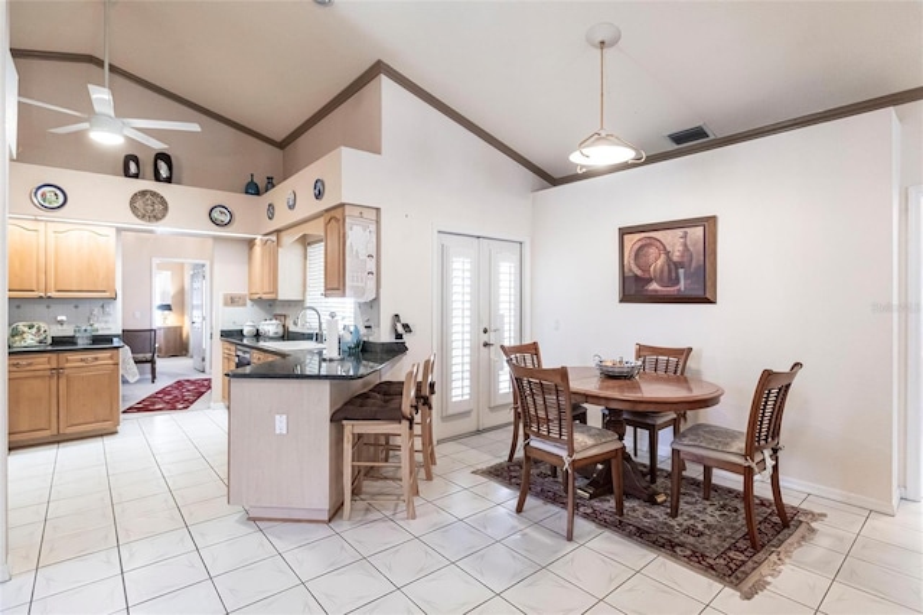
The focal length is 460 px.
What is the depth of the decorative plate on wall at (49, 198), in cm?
453.7
